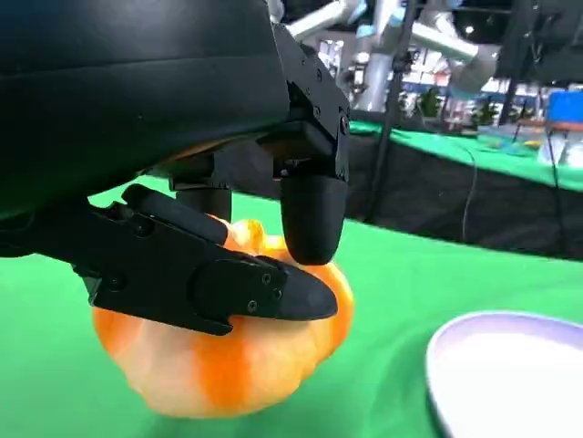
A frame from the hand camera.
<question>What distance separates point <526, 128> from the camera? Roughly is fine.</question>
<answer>~116 centimeters</answer>
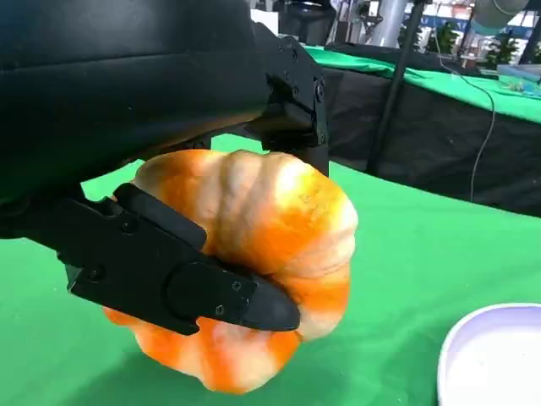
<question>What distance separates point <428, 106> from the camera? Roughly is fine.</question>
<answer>~78 centimeters</answer>
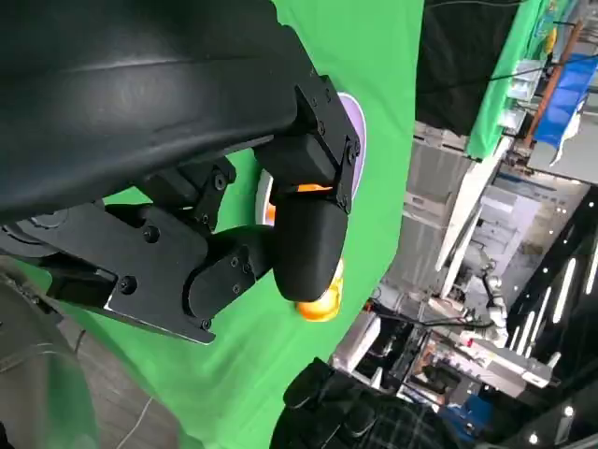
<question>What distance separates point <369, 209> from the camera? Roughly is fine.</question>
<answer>~65 centimeters</answer>
